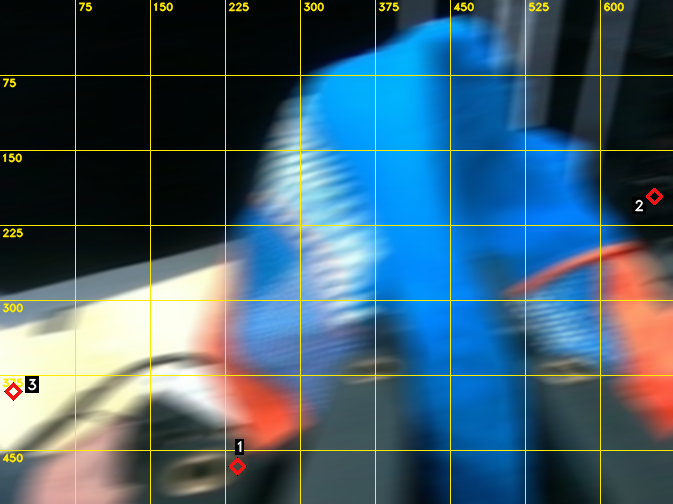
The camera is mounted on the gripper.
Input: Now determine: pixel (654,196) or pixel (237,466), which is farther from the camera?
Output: I think pixel (654,196).
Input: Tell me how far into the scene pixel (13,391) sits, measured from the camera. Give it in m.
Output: Around 0.6 m.
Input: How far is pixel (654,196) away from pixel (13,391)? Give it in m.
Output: Close to 1.9 m.
